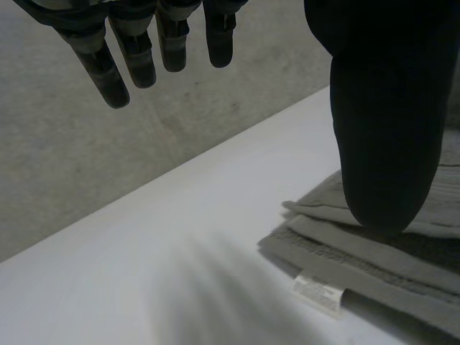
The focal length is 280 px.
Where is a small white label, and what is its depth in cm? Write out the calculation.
Location: (313, 290)
Edge pixels: (294, 283), (340, 303)
Apparent size = √((340 − 294)² + (303 − 283)²) = 50 px
Physical size ≈ 5.4 cm
Depth = focal length × physical size ÷ apparent size = 280 × 5.4 ÷ 50 = 30.2 cm
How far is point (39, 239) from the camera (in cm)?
61.2
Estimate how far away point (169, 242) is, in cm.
46.4
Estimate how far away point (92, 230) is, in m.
0.574
